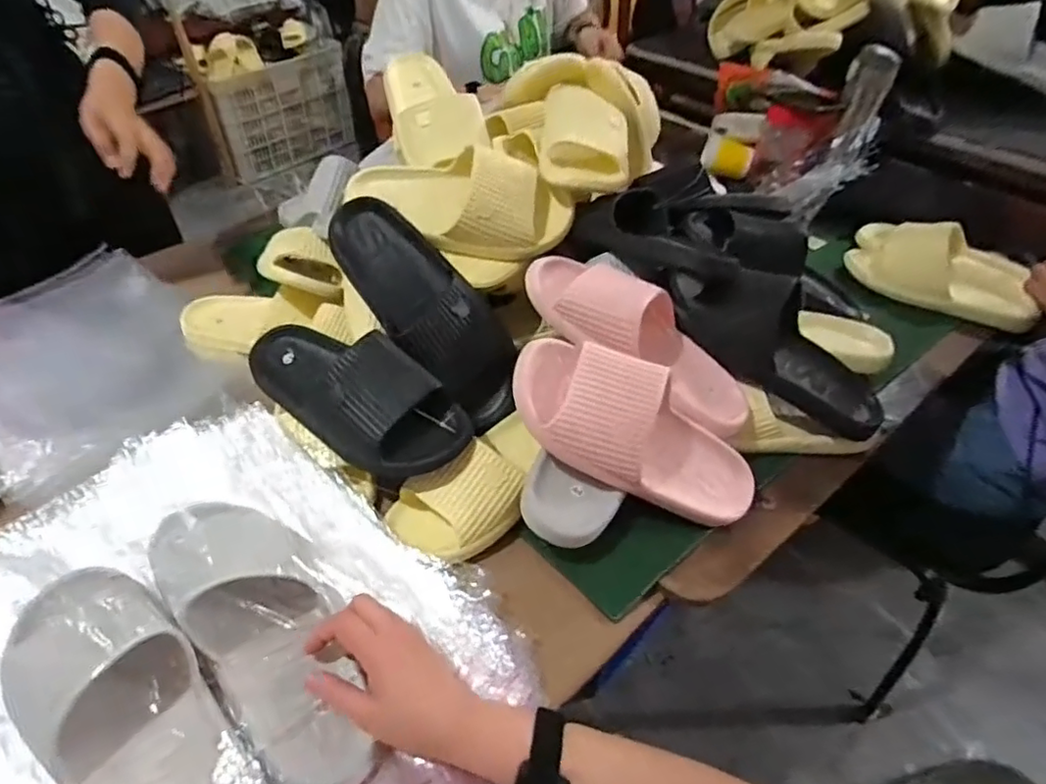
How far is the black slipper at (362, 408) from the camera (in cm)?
62.1
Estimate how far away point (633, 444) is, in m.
0.532
